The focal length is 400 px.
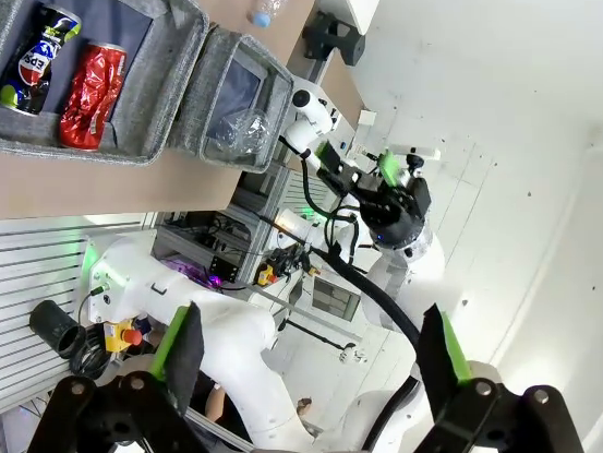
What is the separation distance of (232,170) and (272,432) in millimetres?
586

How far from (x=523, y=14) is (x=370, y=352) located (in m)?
3.033

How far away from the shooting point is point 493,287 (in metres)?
3.261

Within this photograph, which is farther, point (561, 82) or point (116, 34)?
point (561, 82)

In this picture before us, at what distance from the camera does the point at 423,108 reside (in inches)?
133.22

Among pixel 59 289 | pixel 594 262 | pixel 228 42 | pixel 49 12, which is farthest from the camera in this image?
pixel 594 262

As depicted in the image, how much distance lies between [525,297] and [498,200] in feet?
2.987

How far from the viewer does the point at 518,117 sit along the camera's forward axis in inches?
120.41

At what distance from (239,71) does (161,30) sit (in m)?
0.267

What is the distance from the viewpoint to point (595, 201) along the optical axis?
8.175 ft

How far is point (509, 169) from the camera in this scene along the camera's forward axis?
313.7 centimetres

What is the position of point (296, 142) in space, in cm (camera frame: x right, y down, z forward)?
(-1.9, -30.8, 143.1)

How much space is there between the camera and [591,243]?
2.407 metres

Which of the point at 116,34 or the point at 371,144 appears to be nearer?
the point at 116,34

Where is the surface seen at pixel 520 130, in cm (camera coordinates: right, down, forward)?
(194.1, -83.7, 306.5)

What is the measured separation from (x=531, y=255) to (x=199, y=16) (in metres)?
3.477

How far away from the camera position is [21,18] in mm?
285

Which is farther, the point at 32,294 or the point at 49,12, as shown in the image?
the point at 32,294

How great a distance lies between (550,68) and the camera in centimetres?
237.4

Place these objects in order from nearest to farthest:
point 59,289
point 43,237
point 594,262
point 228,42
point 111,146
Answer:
point 111,146 → point 228,42 → point 43,237 → point 59,289 → point 594,262

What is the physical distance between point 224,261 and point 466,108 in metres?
2.551

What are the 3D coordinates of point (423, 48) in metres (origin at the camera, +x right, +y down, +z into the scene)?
(1.134, -1.632, 3.286)

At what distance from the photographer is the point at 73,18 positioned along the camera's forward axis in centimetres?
30.4
